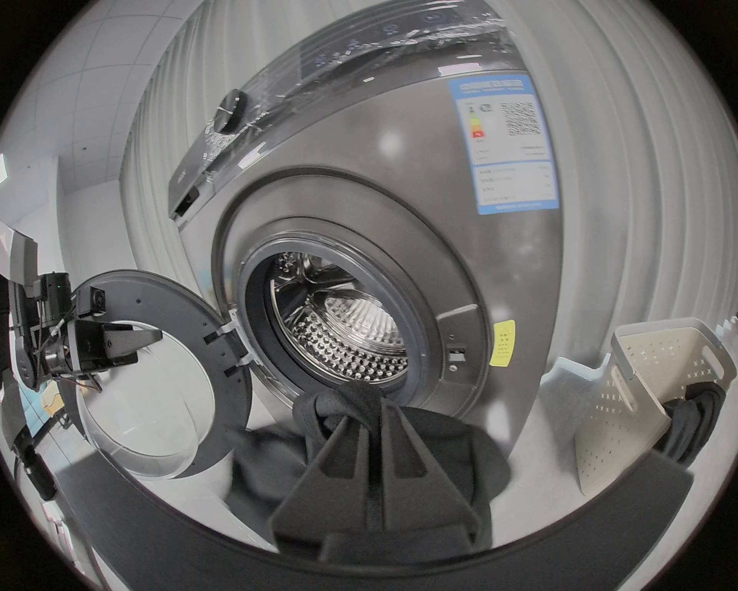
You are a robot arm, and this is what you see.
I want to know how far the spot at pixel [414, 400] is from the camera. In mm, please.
~257 millimeters
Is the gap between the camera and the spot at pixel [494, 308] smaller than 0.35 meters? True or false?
true
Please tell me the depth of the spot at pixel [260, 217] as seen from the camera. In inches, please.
~9.0 inches
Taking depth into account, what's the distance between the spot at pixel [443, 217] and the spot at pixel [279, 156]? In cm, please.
~18.0 centimeters
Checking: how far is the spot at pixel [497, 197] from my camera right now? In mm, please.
~131 millimeters
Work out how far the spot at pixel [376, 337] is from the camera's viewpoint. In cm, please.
~60.6 centimeters
